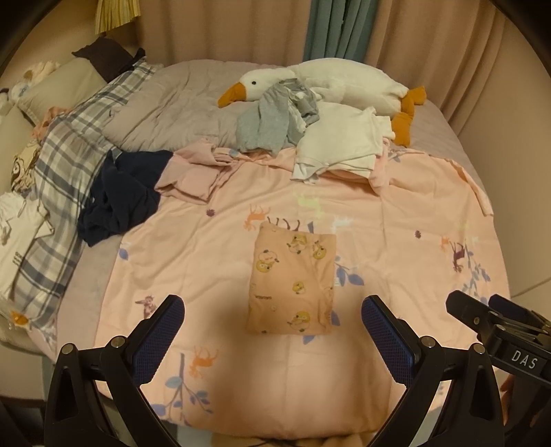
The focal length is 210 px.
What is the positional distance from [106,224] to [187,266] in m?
0.256

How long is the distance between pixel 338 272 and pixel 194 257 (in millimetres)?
335

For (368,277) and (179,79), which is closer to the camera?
(368,277)

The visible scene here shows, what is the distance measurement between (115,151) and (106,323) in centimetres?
59.7

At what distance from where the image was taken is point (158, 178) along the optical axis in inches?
20.58

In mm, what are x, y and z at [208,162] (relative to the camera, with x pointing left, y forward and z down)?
(182, 529, -198)

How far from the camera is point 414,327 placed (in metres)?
0.401

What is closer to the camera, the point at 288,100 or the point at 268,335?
the point at 268,335

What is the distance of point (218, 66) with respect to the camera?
846 mm

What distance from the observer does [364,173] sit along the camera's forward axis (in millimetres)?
498

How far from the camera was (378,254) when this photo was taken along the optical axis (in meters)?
0.491

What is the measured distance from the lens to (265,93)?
56.5 cm

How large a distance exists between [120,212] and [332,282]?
0.524 metres

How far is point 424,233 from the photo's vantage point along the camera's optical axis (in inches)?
20.58

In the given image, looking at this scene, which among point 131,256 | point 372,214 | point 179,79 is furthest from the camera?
point 179,79

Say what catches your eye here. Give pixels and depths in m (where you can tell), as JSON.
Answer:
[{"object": "plaid blanket", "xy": [58, 165]}, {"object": "pink animal-print sheet", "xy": [396, 220], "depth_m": 0.538}, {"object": "white plush goose", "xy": [347, 83], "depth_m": 0.601}]

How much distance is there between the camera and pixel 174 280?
0.435 m

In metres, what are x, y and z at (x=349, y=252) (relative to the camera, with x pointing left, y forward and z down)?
(-0.178, 0.494, 0.041)
